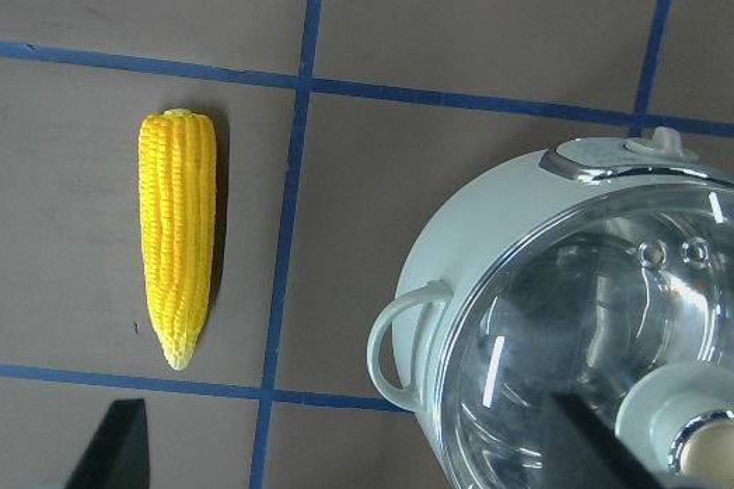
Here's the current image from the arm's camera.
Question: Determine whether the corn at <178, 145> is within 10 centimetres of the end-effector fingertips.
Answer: no

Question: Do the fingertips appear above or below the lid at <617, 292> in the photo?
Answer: below

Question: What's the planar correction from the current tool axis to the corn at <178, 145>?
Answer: 8.4 centimetres left; 5.2 centimetres up

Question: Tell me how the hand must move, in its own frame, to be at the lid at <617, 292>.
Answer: 20.9 centimetres right; 4.8 centimetres down; 27.3 centimetres forward

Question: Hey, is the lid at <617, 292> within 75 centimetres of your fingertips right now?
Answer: yes

